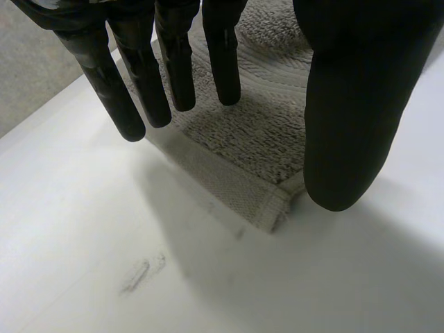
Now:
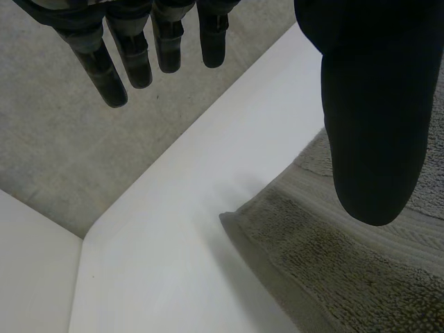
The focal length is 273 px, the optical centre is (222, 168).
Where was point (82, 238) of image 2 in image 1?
out of view
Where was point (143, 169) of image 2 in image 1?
[48, 97]
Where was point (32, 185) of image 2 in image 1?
out of view
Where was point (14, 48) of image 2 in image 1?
out of view
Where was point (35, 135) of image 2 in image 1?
out of view
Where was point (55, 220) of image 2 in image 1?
out of view
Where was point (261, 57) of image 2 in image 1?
out of view
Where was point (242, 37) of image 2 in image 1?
out of view
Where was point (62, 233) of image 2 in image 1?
out of view
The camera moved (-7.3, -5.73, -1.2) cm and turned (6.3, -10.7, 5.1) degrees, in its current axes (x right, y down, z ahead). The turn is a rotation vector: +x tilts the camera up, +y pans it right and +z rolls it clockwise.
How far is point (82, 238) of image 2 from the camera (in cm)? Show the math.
Same point in image 1: out of view, so can't triangulate
Depth: about 62.2 cm
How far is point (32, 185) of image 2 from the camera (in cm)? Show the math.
Same point in image 1: out of view, so can't triangulate
Depth: about 57.2 cm
